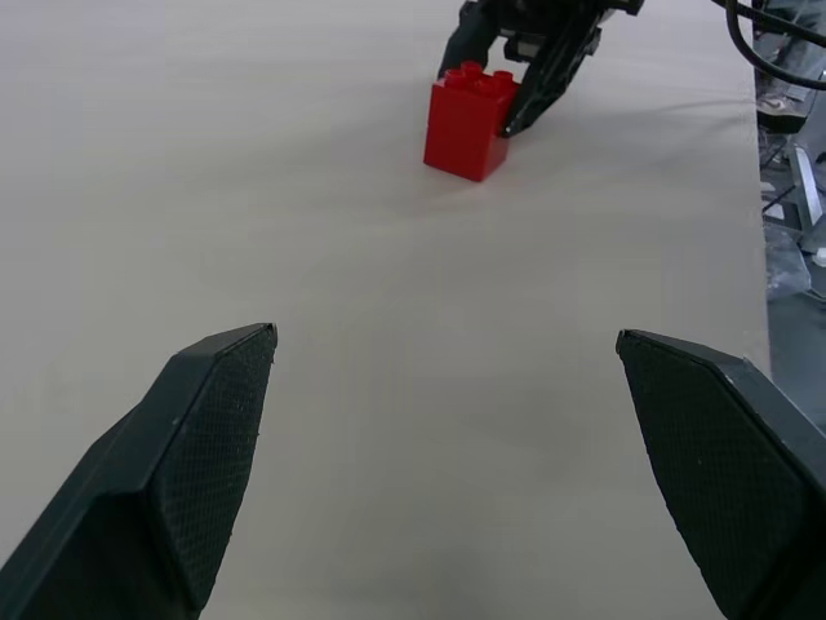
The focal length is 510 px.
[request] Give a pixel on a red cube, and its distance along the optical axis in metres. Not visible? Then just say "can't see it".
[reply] (474, 119), 0.241 metres
